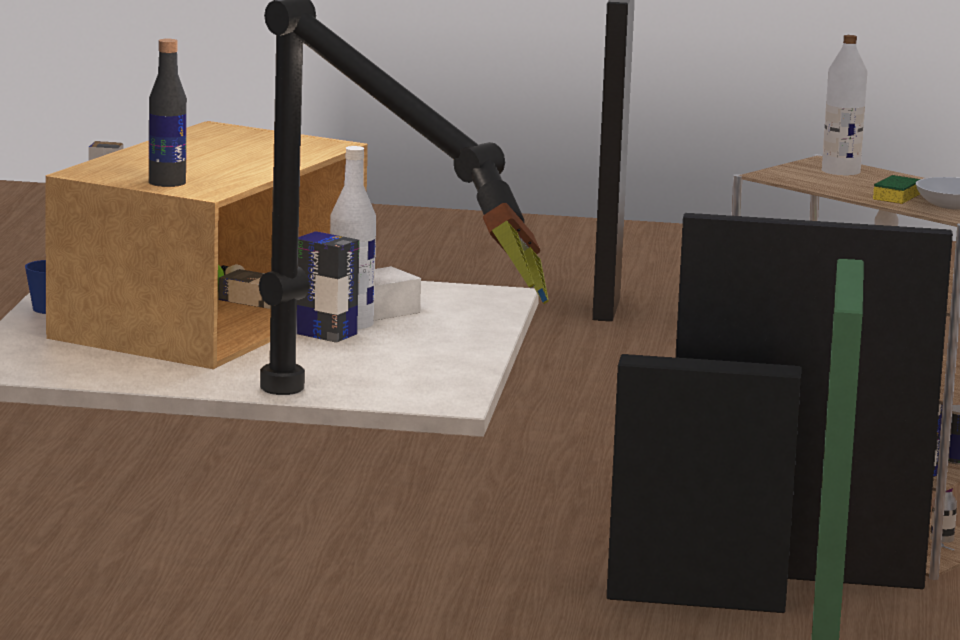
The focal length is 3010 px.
> camera to the bottle at pixel (167, 121) distance pls
Use a full sentence.
The range from the camera to the bottle at pixel (167, 121) is 15.6 feet.
> Which of these is closer to the viewer: the surface at (701, 334) or the surface at (159, 108)? Use a full sentence.
Weighing the surface at (701, 334) against the surface at (159, 108) for camera distance, the nearer is the surface at (159, 108).
> Roughly how far is the box at pixel (329, 286) from the surface at (159, 108) in the actual scene? Use a full sentence.
The segment joining the box at pixel (329, 286) and the surface at (159, 108) has a length of 1.4 feet.
> How far back from the lens is the surface at (171, 339)? Use a full sentence.
Judging by eye, the surface at (171, 339) is 15.8 feet from the camera.
